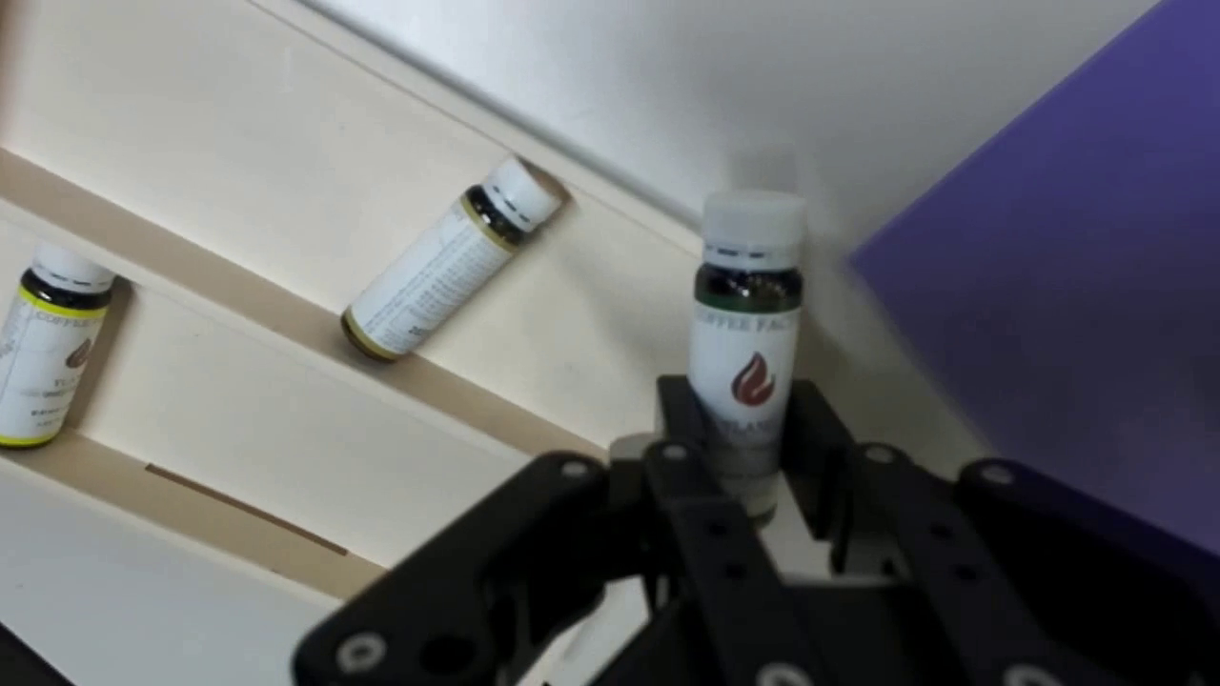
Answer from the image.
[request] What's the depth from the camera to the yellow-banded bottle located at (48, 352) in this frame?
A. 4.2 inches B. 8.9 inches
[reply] B
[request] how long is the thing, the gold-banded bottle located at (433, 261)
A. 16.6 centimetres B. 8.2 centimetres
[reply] B
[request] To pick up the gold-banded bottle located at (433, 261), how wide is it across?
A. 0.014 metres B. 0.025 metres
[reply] B
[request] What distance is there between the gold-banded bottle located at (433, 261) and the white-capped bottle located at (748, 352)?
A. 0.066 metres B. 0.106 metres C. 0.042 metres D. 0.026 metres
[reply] B
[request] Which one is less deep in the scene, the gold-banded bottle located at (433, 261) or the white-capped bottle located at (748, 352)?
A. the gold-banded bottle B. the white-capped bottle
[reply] B
